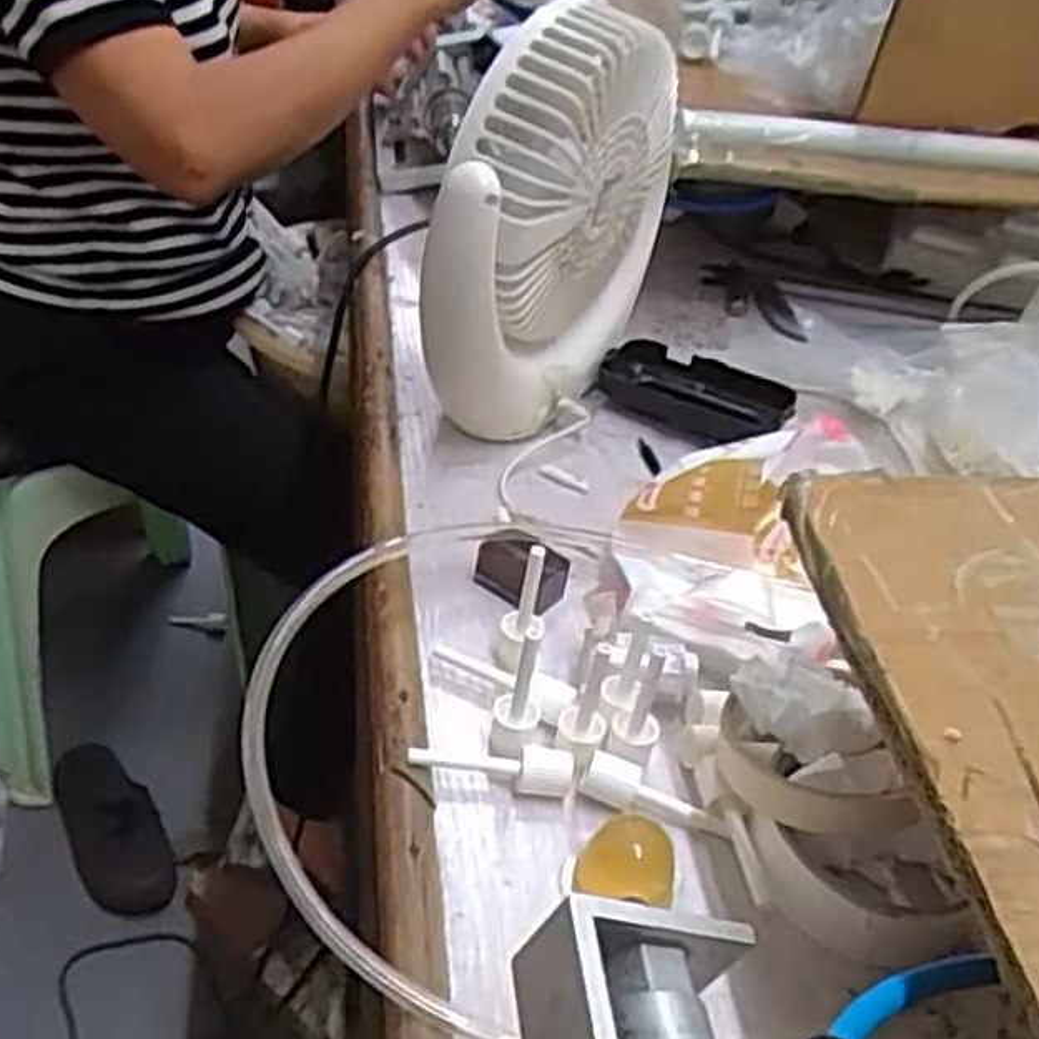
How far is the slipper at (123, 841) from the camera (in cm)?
119.6
